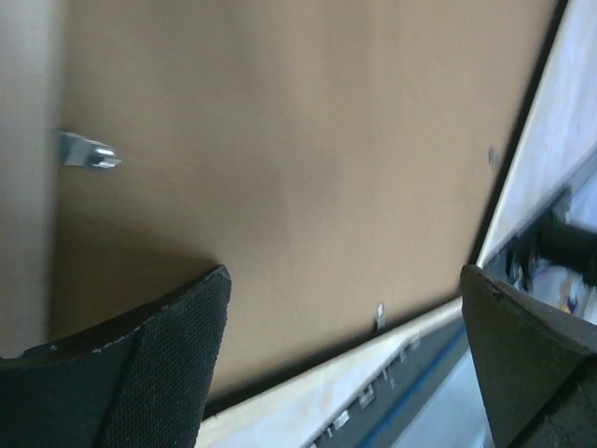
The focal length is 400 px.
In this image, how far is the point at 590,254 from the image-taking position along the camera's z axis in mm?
442

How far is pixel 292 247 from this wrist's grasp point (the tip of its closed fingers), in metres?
0.04

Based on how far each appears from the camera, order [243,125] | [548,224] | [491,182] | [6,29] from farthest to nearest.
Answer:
[548,224], [491,182], [243,125], [6,29]

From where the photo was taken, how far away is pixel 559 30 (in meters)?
0.32

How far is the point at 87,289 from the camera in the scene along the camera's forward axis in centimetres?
12.9

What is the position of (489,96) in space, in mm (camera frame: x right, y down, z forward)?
(136, -91, 272)

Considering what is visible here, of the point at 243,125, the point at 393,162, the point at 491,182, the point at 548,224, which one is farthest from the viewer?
the point at 548,224

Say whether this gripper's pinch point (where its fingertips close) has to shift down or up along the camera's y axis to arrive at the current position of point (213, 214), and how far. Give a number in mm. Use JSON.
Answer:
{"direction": "up", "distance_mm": 23}

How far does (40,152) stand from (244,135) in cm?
6.1

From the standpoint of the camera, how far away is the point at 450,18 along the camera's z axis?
0.682 ft

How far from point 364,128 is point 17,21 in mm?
132

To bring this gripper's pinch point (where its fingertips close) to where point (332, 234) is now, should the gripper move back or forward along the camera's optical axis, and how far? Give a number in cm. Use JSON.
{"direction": "forward", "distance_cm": 5.3}

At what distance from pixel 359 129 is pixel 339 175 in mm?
24

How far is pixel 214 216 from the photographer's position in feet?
0.49

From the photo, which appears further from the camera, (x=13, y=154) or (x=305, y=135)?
(x=305, y=135)

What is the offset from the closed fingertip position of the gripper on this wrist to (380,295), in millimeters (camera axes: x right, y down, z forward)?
(37, 27, 110)

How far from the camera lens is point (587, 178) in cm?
61.8

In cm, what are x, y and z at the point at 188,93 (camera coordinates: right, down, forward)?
(-3.3, -4.0, 12.8)

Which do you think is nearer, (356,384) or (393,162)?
(393,162)

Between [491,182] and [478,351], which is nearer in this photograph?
[478,351]

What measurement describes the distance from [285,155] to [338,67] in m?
0.04

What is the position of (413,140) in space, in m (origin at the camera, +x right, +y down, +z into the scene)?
(0.066, -0.048, 0.224)

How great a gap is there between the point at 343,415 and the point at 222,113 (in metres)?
0.24

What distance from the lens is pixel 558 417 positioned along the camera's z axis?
0.07 meters

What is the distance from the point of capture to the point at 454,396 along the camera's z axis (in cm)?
48.3

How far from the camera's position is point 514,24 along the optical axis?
261 millimetres

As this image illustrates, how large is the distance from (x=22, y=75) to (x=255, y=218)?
84 mm
